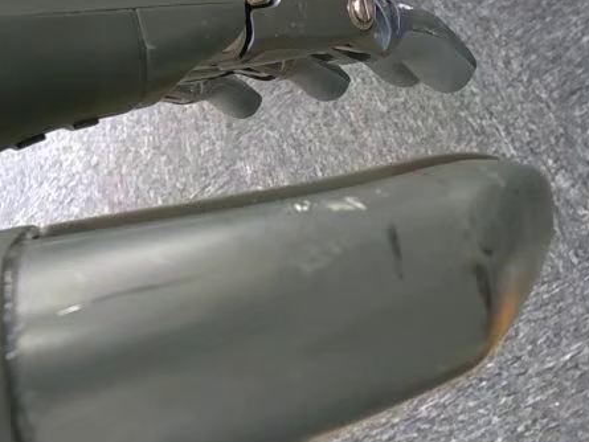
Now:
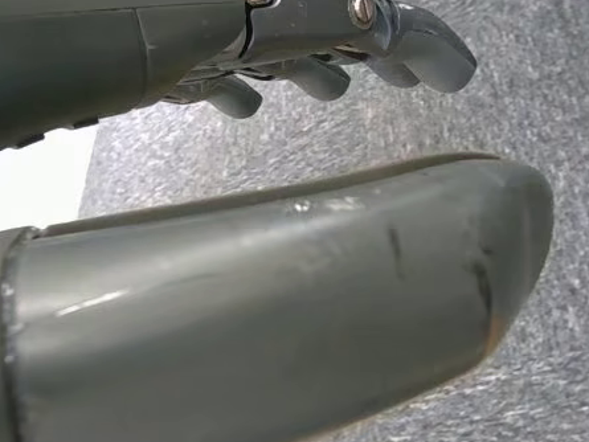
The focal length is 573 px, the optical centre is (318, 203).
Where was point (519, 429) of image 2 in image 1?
[434, 418]
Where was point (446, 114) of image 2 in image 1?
[316, 155]
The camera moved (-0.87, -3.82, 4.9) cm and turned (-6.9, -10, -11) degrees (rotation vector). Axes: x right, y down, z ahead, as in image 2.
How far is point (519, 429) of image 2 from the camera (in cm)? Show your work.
Same point in image 1: (434, 418)
Lens distortion: small
With the camera's turn undone = (434, 418) rotated by (6.9, 10, 11) degrees = (498, 378)
Disparity in y = 378 - 429 = -51 px
Pixels from centre = 378 - 203 = 175 px
Depth = (focal length × move down - pixels from centre × move ahead) / disparity = (573 × (-3.82) - 175 × 4.9) / (-51) = (-2188.86 - 857.5) / (-51) = -3046.36 / (-51) = 59.7 cm
